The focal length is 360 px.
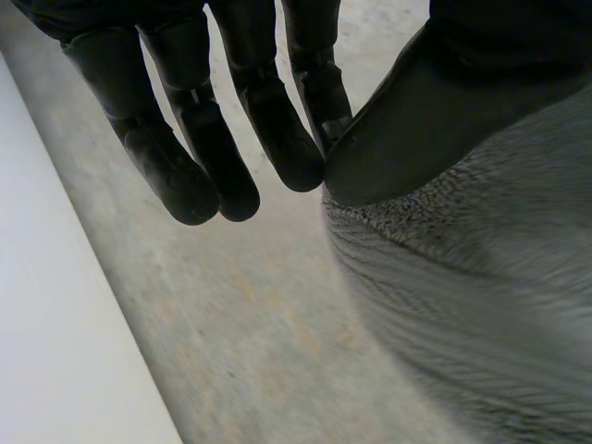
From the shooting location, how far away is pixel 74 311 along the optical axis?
629mm

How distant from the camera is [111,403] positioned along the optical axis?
0.58 metres

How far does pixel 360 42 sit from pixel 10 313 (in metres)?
0.77

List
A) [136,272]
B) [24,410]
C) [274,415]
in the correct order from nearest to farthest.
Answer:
[24,410] < [274,415] < [136,272]

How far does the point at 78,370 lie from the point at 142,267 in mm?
209

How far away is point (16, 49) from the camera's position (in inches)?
40.35

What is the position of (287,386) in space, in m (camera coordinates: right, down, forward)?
(-0.016, 0.260, 0.583)

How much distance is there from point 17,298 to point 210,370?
1.066 feet

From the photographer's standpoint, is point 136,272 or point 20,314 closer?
point 20,314

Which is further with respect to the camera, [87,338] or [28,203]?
[28,203]

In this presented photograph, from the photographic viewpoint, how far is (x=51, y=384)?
524 millimetres

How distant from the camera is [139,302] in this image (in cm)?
69.2

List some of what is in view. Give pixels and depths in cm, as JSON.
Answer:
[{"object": "floor", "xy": [258, 324], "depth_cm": 62.3}]

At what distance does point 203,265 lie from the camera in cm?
68.0

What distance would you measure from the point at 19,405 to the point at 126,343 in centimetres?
18.9

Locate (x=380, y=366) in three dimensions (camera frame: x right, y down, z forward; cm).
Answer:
(12.9, 21.9, 56.0)

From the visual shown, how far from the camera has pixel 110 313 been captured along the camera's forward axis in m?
0.68

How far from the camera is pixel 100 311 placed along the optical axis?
66.7 cm
